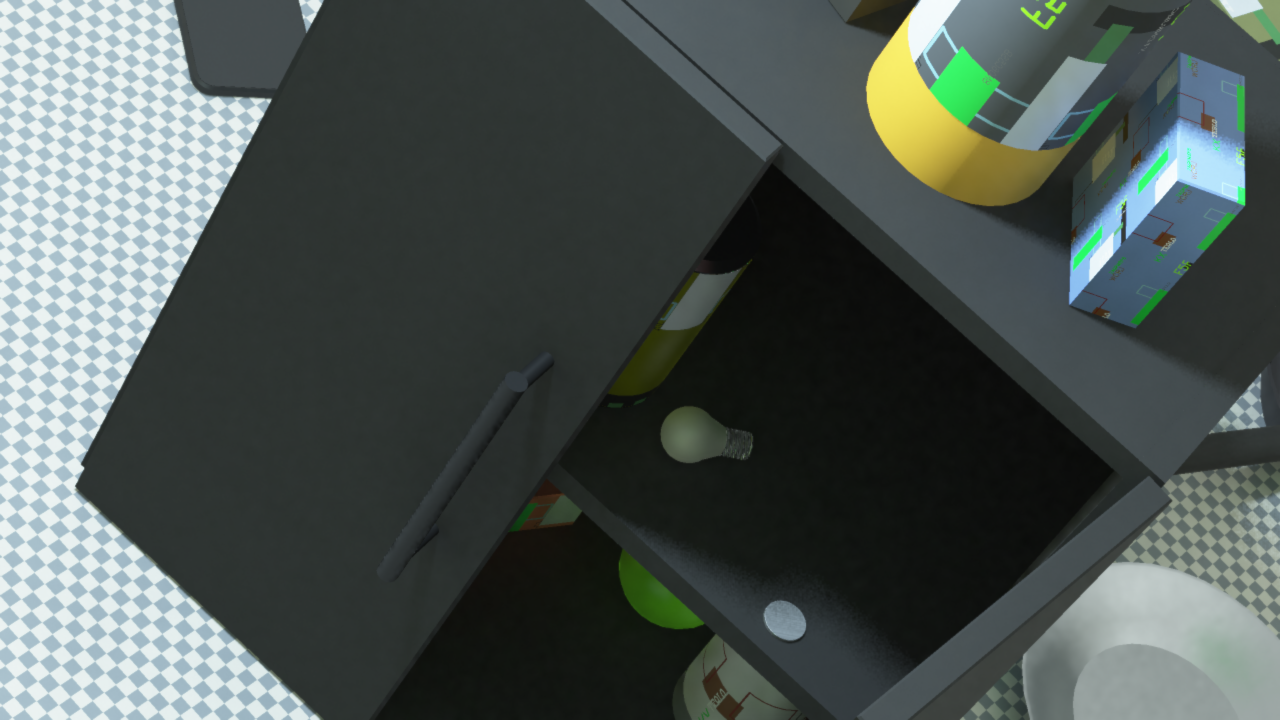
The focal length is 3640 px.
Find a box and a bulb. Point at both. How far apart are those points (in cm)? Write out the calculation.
Box: at (1158, 190), depth ≈ 145.6 cm
Bulb: at (702, 437), depth ≈ 169.8 cm
Difference across the image ≈ 20.6 cm
Depth difference = 169.8 - 145.6 = 24.2 cm
Distance = √(difference across the image² + depth difference²) = √(20.6² + 24.2²) = 31.8 cm
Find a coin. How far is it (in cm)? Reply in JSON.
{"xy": [784, 621], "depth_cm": 168.5}
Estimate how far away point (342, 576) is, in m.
1.803
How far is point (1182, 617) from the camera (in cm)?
213.7
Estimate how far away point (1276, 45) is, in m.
2.143
